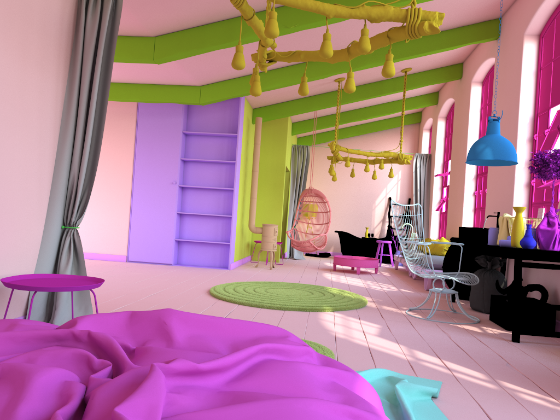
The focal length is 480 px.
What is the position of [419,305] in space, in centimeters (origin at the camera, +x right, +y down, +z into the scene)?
(156, 100, 540)

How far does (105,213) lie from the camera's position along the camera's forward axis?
8563 millimetres

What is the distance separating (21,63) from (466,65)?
785 centimetres

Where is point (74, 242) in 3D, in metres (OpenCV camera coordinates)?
(-1.64, 0.21, 3.86)

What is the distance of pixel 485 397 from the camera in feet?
9.02

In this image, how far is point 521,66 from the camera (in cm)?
627

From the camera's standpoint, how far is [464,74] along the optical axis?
9.08 m

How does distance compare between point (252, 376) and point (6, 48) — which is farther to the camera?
point (6, 48)

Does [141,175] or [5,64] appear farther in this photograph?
[141,175]

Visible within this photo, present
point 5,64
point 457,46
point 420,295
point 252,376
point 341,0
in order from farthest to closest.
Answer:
point 457,46
point 420,295
point 341,0
point 5,64
point 252,376

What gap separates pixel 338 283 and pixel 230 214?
2.34 m

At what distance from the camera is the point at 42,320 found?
361 centimetres

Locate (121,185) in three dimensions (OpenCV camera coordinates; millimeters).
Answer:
(-2788, -527, 8541)

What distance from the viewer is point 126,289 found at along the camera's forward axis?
561cm

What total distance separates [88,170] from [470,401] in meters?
3.21

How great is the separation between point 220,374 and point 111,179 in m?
7.55

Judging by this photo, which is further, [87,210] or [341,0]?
[87,210]

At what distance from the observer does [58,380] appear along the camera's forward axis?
1.45 m

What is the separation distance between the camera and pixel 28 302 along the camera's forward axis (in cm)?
355

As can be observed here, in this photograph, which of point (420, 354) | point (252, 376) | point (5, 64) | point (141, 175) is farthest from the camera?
point (141, 175)

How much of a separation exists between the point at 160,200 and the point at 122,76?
2.16m

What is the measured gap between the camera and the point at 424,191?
453 inches

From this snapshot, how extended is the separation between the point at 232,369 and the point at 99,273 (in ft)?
18.7
